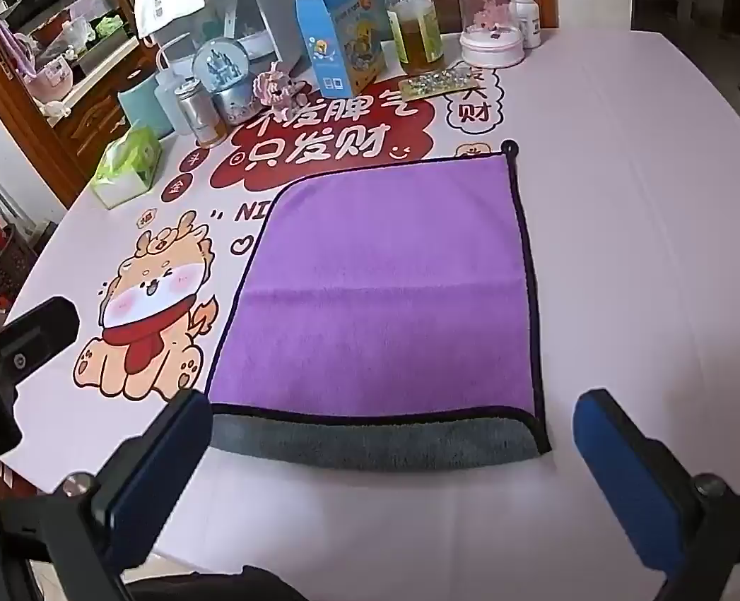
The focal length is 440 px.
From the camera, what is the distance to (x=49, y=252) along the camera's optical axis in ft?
2.079

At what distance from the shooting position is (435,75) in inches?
23.87

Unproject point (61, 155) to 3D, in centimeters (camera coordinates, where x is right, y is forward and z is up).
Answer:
(-115.6, 123.5, 50.4)

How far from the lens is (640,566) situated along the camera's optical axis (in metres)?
0.216

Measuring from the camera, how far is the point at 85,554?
0.054m

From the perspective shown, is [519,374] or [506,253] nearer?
[519,374]

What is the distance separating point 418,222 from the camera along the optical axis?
1.434 ft

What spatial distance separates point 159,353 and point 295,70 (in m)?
0.597

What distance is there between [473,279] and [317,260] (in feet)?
0.528

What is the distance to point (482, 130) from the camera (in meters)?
0.510

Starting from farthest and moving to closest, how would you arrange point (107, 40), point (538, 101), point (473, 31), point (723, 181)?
point (107, 40) → point (473, 31) → point (538, 101) → point (723, 181)

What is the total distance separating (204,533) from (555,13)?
95.2cm

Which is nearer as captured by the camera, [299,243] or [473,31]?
[299,243]

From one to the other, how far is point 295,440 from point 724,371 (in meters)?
0.362

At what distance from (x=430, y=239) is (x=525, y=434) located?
0.216 metres

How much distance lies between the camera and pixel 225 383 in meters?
0.385

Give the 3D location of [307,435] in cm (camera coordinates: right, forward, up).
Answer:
(-5.0, 33.1, -10.8)

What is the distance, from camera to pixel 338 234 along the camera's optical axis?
456mm

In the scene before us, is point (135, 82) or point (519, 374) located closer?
point (519, 374)

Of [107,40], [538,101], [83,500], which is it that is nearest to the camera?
[83,500]

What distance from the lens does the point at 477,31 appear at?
57.9 cm

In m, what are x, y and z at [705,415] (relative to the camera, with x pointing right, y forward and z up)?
(0.260, 0.256, -0.097)

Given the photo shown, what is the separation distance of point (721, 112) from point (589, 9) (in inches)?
14.03
